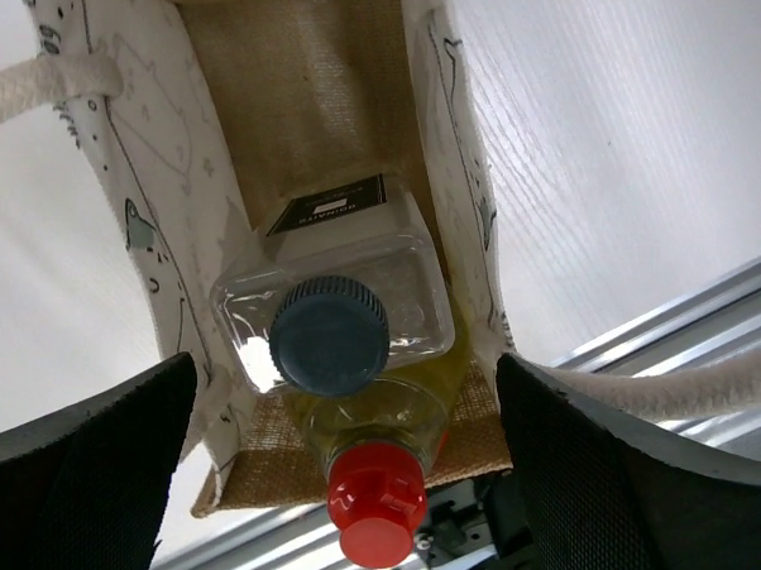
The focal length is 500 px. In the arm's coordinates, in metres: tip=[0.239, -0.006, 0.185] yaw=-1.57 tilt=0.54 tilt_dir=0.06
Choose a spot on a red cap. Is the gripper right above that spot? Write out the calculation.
Red cap: at (377, 498)
Spot straight below the gripper: (344, 358)
Gap right in the picture ≈ 0.010 m
Gap up in the picture ≈ -0.030 m
Picture right, in the arm's axes = (cos(yaw), sin(yaw)) = (cos(-1.57), sin(-1.57)) = (0.001, -1.000)
Picture up, in the arm's axes = (-sin(yaw), cos(yaw)) = (1.000, 0.001)
Move = gap right * picture right + gap up * picture up = 0.010 * (0.001, -1.000) + (-0.030) * (1.000, 0.001) = (-0.030, -0.010) m
Target = tip + move = (0.239, -0.006) + (-0.030, -0.010) = (0.209, -0.016) m
Length of the move = sqrt((-0.030)^2 + (-0.010)^2) = 0.032 m
Lined up (within 0.02 m)? 0.032 >= 0.02, so no
